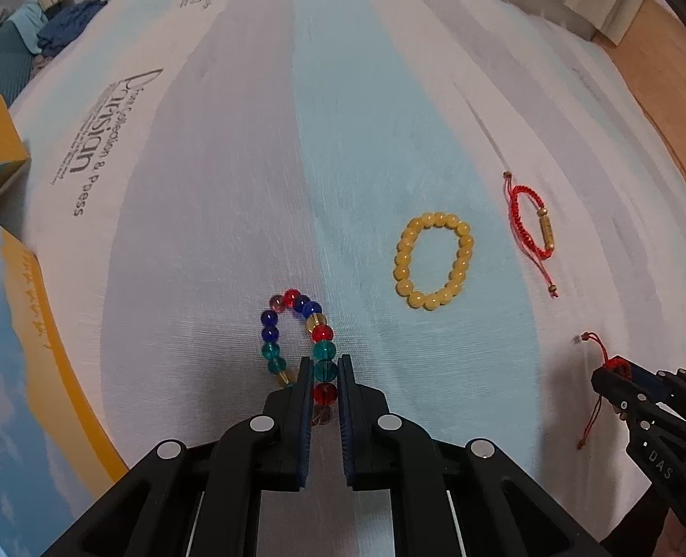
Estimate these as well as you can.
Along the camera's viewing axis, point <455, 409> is 16.0 cm out.
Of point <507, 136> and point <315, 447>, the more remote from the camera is point <507, 136>.
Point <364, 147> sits 22.8 cm from the camera.
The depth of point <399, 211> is 20.5 cm.
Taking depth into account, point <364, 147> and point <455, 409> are 20.3 cm apart.
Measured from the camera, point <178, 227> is 18.2 cm away.
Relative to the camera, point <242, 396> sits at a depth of 14.8 cm.
